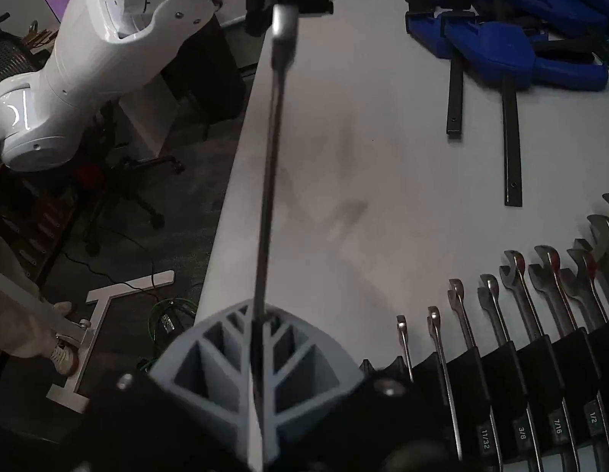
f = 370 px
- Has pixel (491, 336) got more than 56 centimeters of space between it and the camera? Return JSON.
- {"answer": false}
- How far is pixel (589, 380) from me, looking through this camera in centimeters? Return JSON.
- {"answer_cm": 17.1}
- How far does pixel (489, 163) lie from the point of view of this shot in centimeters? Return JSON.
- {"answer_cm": 30.9}
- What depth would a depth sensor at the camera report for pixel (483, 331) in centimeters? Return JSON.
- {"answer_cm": 23.0}
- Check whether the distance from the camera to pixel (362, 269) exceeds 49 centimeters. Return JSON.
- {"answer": false}
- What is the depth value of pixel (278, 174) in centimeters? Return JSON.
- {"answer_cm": 37.5}
